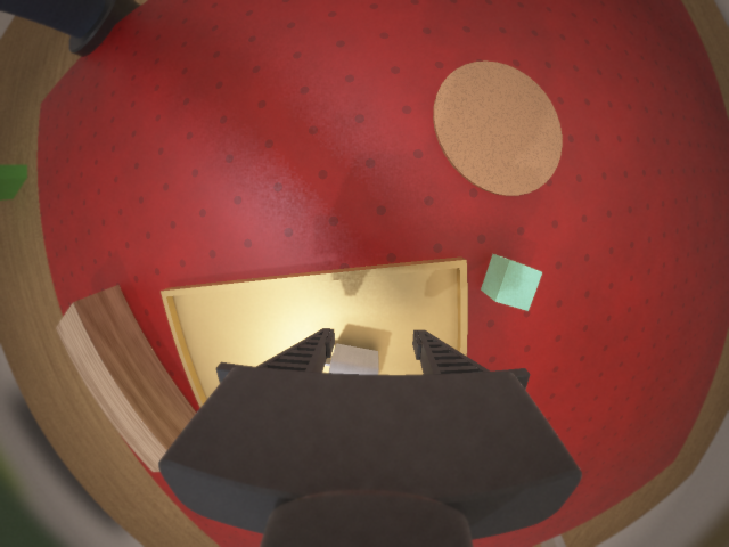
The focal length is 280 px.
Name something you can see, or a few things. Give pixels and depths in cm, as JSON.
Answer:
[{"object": "coaster", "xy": [497, 128], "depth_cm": 15.2}, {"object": "tray", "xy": [313, 304], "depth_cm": 18.3}, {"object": "block", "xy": [510, 283], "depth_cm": 15.2}]

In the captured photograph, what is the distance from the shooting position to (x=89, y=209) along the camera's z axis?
0.176 m

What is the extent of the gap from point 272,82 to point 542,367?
11.55 inches

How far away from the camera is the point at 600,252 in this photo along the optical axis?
0.556 feet

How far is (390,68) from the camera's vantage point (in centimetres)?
15.0

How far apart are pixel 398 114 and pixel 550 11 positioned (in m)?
0.181

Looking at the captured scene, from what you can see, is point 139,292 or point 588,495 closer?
point 139,292

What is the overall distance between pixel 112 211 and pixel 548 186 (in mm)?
350

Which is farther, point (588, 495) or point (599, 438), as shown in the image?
point (588, 495)

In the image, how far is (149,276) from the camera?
0.614 ft

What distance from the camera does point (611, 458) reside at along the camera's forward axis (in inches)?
8.82

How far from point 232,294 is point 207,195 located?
0.072m

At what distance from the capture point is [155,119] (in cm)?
15.9

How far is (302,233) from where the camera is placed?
0.577 ft

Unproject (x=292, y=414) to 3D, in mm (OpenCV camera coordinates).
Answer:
(-20, 39, 71)

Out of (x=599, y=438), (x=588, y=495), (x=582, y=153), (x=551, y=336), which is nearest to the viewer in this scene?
(x=582, y=153)

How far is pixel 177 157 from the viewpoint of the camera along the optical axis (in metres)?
0.166

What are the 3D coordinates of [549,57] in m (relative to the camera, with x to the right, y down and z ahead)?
(0.140, -0.164, 0.138)
